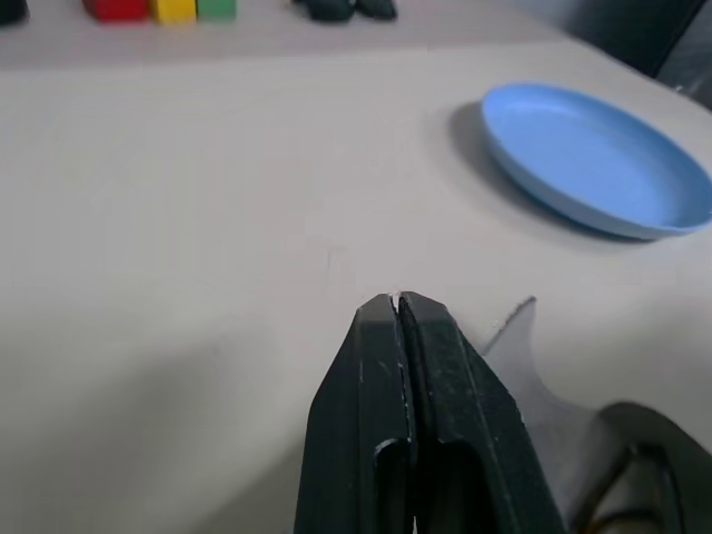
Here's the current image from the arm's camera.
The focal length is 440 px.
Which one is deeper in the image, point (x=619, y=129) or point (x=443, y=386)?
Probably point (x=619, y=129).
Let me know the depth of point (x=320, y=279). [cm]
21.4 centimetres, roughly.
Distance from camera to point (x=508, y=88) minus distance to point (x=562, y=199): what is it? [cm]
It's 10.7 centimetres farther away.
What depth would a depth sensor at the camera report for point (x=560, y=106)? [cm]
Roughly 40.0 centimetres from the viewpoint.
